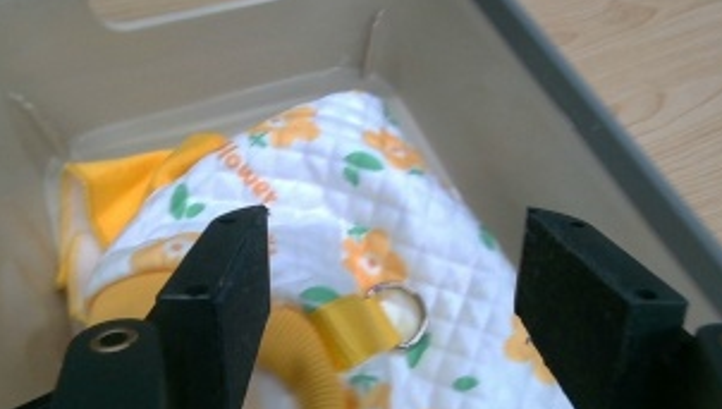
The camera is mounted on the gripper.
**Question:** Assess if the quilted white cloth near (412, 230) is at a larger distance from the camera than point (441, 72).
(A) Yes
(B) No
**Answer:** (B)

**Question:** What is the direct line distance between point (25, 283) and the quilted white cloth near (412, 230)?
(A) 32 millimetres
(B) 279 millimetres
(C) 136 millimetres
(D) 66 millimetres
**Answer:** (C)

**Question:** Is point (115, 233) more than 500 millimetres from where the picture was taken?
(A) Yes
(B) No
**Answer:** (B)

**Question:** I want to know how far point (335, 326) is from the camera.
(A) 361 millimetres
(B) 534 millimetres
(C) 165 millimetres
(D) 244 millimetres
**Answer:** (C)

**Question:** Of the two, point (649, 182) and point (56, 53), which is closest to the camera?
(A) point (56, 53)
(B) point (649, 182)
**Answer:** (B)

**Question:** Need the farther of point (25, 283) and point (680, 221) from the camera.
(A) point (680, 221)
(B) point (25, 283)
**Answer:** (B)

